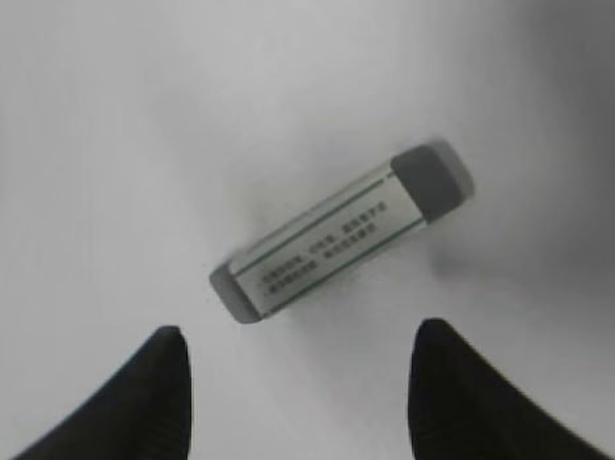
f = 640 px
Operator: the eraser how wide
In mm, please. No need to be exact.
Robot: Probably around 16 millimeters.
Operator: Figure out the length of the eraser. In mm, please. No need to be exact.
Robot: It measures roughly 66 millimeters.
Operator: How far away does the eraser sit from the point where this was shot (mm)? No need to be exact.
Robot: Approximately 144 millimeters.
